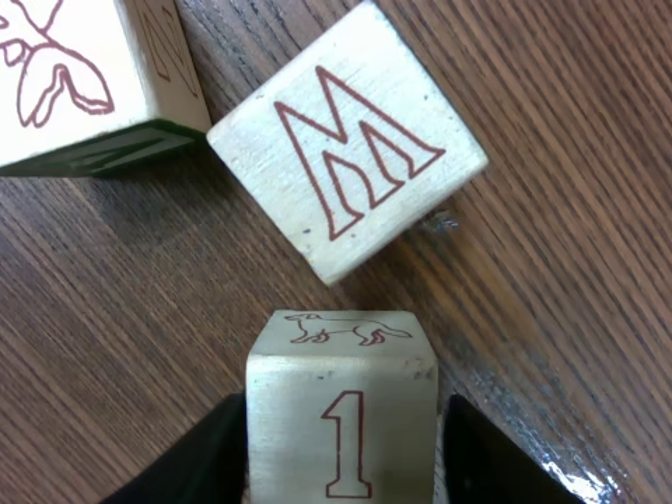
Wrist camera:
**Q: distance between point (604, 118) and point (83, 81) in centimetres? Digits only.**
10

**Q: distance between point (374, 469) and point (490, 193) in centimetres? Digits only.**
6

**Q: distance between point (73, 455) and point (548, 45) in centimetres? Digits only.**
14

